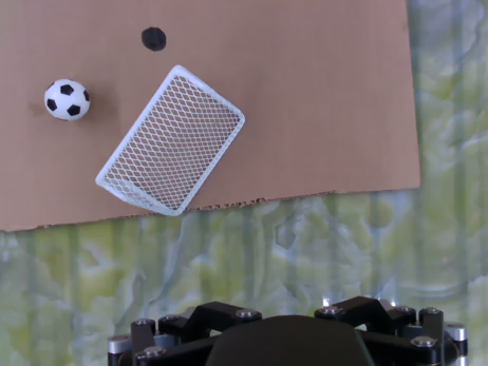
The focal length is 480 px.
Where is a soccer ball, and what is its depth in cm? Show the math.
Location: (68, 97)
Opposite edges: (52, 114), (81, 85)
Size in pixels = √((81 − 52)² + (114 − 85)²) = 41 px
True size ≈ 3.4 cm
Depth = focal length × true size ÷ size in pixels = 480 × 3.4 ÷ 41 = 39.8 cm
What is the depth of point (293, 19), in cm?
43.4
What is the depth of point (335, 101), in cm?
43.7
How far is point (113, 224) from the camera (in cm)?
44.2
